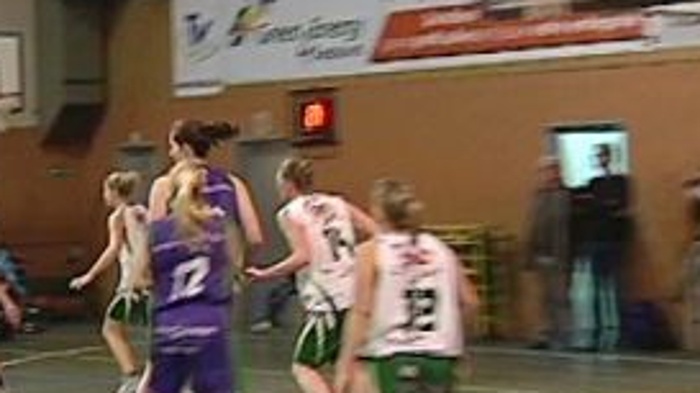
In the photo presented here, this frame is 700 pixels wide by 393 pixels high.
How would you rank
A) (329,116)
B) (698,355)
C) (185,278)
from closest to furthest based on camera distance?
(185,278) → (698,355) → (329,116)

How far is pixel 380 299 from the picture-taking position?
9109 millimetres

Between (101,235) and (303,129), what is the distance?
4580 millimetres

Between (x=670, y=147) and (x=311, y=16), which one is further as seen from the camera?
(x=311, y=16)

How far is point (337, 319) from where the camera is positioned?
12.9 meters

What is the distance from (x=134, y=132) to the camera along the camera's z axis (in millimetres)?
28545

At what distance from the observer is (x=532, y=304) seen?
23114 millimetres

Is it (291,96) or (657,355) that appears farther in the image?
(291,96)

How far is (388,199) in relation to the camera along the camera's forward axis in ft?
30.1

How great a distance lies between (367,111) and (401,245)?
16.0 meters

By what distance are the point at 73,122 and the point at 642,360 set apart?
38.0 ft

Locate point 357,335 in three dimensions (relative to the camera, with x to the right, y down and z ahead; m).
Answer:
(0.03, 0.63, 9.27)

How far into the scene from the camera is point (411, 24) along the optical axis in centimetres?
2444

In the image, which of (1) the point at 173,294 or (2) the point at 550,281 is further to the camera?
(2) the point at 550,281

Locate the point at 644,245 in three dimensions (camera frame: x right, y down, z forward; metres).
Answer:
(3.15, 0.52, 22.01)

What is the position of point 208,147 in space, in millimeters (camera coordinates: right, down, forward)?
(-780, -270, 11256)

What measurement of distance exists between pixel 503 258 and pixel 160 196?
12.6m

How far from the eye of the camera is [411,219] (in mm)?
9166

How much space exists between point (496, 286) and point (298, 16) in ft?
15.6

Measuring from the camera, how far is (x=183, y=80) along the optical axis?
90.8ft

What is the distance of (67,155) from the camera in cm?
2929

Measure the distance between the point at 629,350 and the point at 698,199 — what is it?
179cm

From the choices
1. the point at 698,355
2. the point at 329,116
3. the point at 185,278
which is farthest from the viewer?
the point at 329,116
